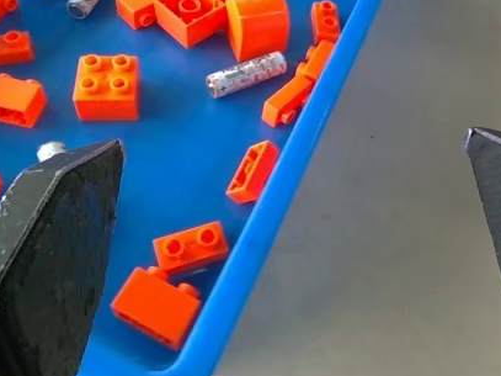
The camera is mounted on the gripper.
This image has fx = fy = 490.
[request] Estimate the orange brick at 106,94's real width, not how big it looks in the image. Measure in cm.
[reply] ~3.1cm
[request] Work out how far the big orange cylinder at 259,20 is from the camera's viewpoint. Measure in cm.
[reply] ~26.8cm
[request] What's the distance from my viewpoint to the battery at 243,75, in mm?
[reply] ~264mm
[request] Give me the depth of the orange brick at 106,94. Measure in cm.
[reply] ~24.2cm
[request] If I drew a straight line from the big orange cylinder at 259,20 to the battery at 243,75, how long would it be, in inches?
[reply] ~1.3in
